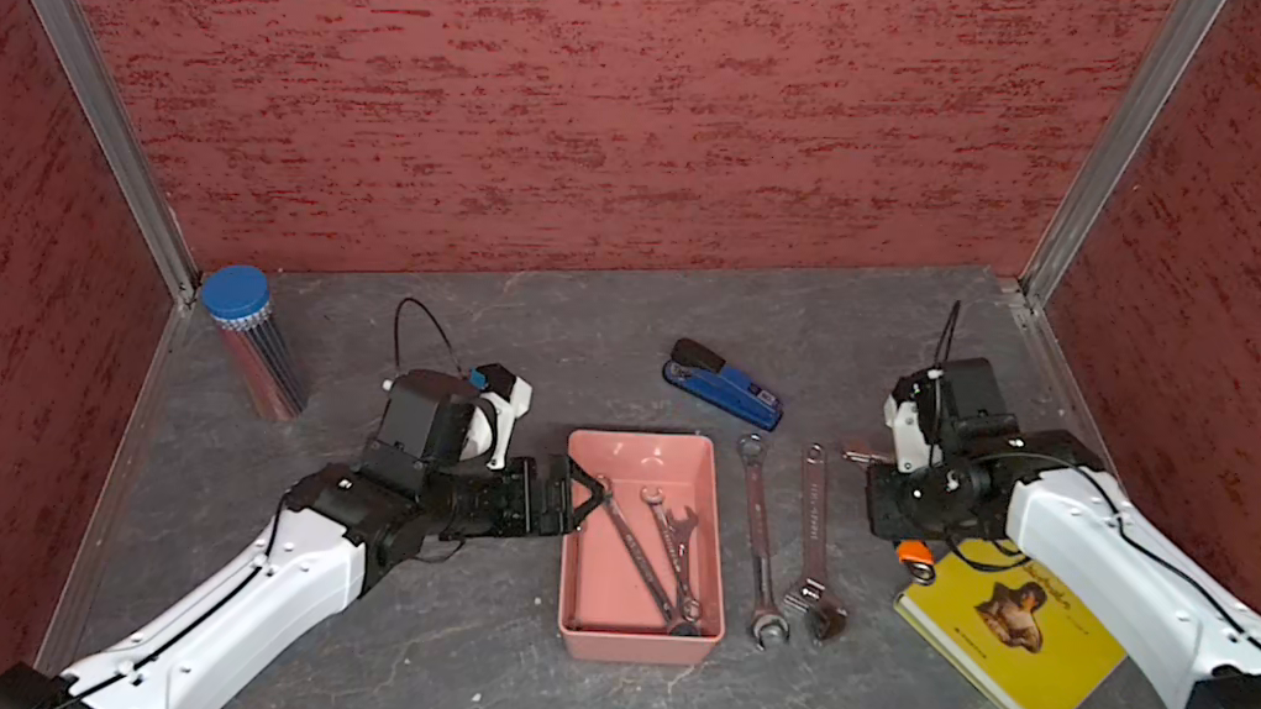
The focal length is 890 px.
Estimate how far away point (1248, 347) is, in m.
0.894
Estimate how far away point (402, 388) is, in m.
0.649
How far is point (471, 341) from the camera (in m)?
1.166
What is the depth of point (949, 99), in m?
1.053
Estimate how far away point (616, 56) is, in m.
1.000
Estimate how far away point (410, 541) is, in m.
0.629
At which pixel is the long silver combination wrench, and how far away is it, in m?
(762, 612), 0.950 m
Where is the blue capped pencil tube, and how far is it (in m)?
(240, 299), 0.935 m
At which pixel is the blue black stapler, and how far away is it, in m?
(693, 367), 1.107 m
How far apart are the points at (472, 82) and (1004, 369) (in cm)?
76.3
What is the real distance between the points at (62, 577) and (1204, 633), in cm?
105.1
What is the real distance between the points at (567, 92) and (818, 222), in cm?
39.5
